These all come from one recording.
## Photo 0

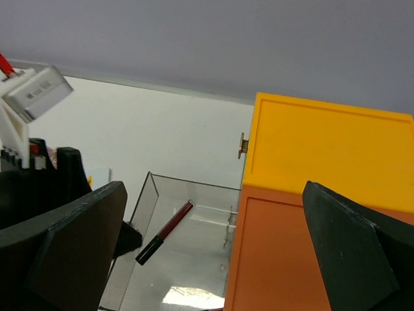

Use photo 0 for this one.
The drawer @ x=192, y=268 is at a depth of 527 mm.
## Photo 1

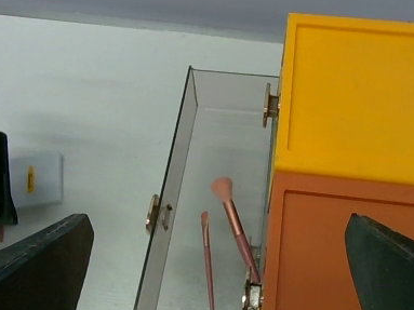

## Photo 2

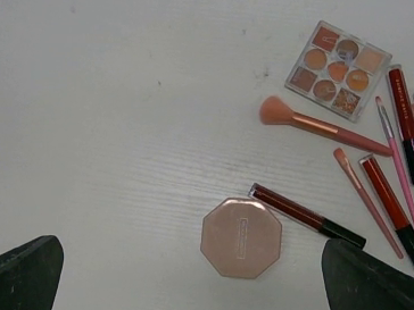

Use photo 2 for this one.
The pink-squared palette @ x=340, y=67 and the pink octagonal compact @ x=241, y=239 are 171 mm apart.
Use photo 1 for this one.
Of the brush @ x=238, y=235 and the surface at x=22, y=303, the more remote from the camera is the brush @ x=238, y=235.
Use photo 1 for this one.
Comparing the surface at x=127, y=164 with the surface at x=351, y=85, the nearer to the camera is the surface at x=351, y=85.
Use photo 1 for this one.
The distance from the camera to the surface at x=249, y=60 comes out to 669 mm.
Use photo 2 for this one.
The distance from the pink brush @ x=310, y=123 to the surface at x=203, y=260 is 148 mm.
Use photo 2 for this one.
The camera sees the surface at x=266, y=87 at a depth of 397 mm.
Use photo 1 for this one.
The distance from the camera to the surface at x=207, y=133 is 599 mm.
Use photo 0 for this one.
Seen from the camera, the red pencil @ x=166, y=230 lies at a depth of 395 mm.
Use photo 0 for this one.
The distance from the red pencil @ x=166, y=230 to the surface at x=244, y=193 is 119 mm.
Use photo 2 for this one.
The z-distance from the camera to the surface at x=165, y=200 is 385 mm.
